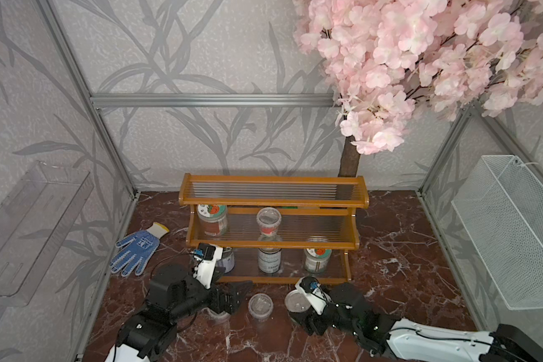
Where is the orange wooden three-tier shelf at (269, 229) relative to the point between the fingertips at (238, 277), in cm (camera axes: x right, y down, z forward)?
7.6, -11.0, 12.8
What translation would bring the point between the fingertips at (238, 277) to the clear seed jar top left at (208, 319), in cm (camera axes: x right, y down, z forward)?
-10.0, 15.4, 15.4
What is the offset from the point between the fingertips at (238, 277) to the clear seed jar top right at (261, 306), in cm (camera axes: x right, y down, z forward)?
5.3, 10.5, 12.0
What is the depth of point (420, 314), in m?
0.912
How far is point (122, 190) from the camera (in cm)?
122.4
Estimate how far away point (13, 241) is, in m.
0.696
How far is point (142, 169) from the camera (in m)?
1.193
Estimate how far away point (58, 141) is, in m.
0.853
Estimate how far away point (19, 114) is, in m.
0.717
